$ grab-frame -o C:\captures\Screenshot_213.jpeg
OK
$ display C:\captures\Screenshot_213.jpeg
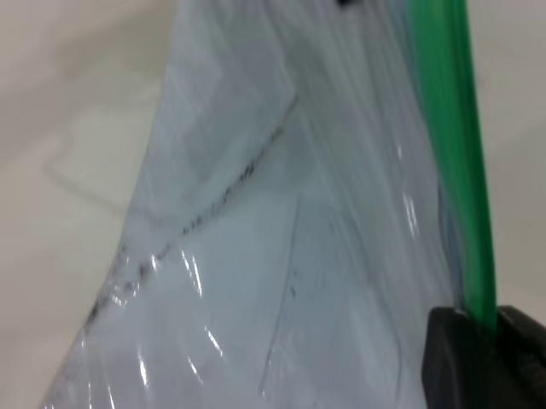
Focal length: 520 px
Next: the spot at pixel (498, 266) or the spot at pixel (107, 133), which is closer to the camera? That would be the spot at pixel (498, 266).
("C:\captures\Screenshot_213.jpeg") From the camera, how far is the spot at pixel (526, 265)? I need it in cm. It's about 23.8 cm away.
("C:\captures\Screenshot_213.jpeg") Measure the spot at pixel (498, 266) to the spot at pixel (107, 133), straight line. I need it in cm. Somewhere around 22.2 cm.
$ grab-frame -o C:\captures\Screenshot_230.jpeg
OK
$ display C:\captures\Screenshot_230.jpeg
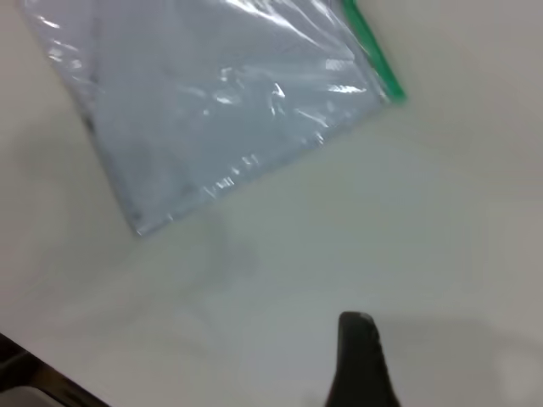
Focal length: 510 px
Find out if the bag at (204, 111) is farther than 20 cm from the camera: Yes.
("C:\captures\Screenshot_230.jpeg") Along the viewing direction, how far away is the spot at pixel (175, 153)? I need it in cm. About 41.5 cm from the camera.
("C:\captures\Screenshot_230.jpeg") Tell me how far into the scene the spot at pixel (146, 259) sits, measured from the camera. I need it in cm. It's about 39.9 cm away.
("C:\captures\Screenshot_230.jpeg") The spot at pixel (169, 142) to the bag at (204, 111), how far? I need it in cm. About 3.9 cm, straight-line.
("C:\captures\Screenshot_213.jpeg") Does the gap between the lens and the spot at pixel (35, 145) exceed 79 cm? No.
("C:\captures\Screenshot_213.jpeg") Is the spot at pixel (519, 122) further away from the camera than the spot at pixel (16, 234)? No.
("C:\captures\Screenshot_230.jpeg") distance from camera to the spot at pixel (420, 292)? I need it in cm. I'd estimate 37.3 cm.
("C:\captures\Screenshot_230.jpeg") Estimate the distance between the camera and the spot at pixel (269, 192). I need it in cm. I'd estimate 40.1 cm.
